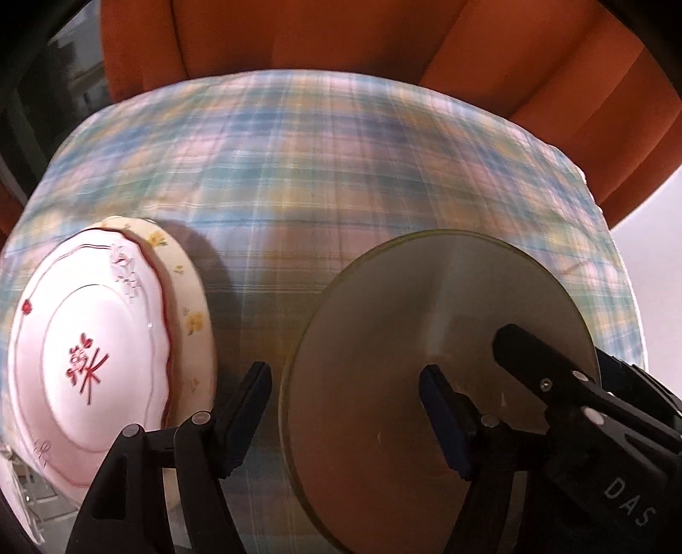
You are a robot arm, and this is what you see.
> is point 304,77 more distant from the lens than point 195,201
Yes
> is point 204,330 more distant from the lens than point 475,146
No
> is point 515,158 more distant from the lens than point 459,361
Yes
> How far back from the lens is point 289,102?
10.8 inches
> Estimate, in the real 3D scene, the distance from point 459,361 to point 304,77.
17.6 inches
